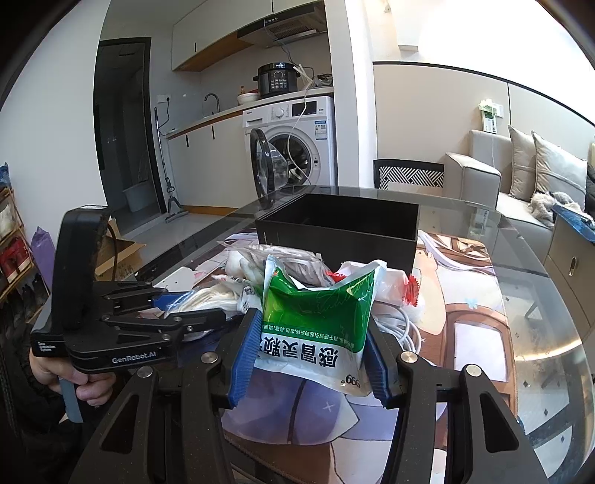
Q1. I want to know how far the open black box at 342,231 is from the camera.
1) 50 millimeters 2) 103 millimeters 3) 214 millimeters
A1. 3

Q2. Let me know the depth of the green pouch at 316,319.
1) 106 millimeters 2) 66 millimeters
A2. 1

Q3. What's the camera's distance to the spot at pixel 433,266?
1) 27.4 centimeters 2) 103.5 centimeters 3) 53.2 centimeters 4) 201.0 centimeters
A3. 1

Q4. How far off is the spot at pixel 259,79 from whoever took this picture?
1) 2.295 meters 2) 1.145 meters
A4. 2

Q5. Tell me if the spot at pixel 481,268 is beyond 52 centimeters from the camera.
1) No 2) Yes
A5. 1

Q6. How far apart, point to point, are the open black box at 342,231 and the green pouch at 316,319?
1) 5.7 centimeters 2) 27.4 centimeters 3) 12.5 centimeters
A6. 3

